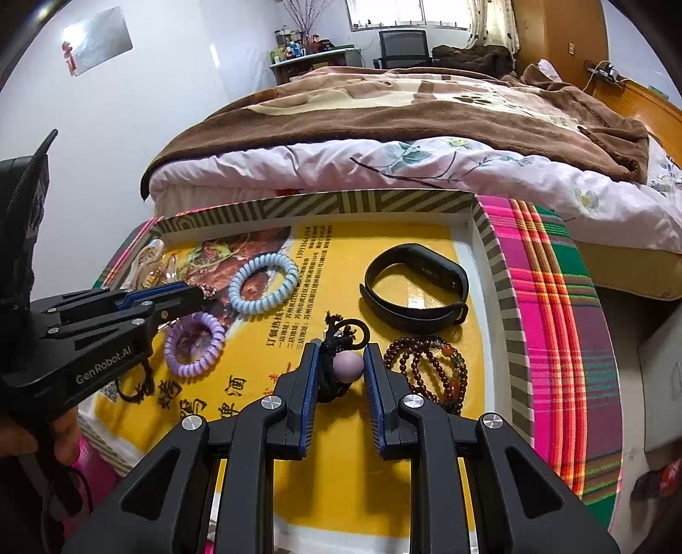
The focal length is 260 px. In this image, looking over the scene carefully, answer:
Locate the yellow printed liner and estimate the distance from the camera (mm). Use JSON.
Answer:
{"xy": [341, 490], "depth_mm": 98}

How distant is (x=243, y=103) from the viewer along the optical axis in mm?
747

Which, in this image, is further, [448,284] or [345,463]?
[448,284]

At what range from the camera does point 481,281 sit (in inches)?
6.10

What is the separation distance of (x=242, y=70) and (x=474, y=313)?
2.313m

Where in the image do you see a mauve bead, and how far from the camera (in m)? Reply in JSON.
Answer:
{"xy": [349, 364], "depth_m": 0.109}

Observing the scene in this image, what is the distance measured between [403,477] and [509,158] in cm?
48.5

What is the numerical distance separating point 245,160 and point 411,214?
0.477 meters

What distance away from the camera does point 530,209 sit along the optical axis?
0.196 metres

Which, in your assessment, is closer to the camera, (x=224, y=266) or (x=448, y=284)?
(x=448, y=284)

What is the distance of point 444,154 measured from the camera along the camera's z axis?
1.252ft

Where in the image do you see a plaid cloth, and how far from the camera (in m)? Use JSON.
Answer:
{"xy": [562, 319], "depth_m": 0.127}

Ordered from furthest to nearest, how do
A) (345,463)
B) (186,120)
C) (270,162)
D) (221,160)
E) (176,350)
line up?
(186,120)
(221,160)
(270,162)
(176,350)
(345,463)

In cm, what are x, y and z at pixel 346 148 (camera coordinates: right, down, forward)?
(1.5, -25.7, 44.5)

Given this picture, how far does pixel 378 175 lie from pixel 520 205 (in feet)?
0.899

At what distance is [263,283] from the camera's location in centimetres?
18.9

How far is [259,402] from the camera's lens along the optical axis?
0.240 ft

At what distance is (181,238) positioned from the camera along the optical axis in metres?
0.255

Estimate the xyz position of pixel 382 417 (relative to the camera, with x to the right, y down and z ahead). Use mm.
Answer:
(13, 39, 70)

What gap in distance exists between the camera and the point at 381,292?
16.7 cm
